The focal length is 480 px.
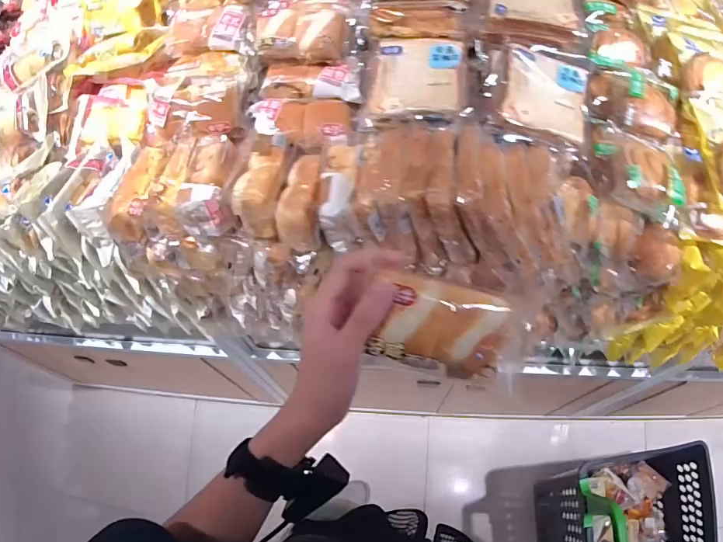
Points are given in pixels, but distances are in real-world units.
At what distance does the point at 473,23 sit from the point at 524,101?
14.5 centimetres

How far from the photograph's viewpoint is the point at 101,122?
0.582 m

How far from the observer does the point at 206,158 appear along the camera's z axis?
20.72 inches

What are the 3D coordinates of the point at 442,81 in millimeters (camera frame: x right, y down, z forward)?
(92, -228, 533)

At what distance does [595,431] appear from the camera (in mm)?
1406

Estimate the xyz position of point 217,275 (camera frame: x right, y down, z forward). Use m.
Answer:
(-0.183, 0.003, 0.591)

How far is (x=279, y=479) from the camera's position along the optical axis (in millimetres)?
373

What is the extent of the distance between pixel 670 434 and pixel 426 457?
0.936 meters

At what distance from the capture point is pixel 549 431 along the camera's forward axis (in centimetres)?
140.7

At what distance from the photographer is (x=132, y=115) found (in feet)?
1.901

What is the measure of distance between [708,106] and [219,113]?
1.991 ft

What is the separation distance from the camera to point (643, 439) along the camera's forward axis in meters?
1.406

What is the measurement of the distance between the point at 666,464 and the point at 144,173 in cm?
138.3

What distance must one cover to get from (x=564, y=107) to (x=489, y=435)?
45.14 inches

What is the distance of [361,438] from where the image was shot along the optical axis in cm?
139.2

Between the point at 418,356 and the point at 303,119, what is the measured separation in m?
0.348

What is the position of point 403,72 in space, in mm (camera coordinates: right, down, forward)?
(47, -243, 544)

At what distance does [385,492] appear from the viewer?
136.8 centimetres
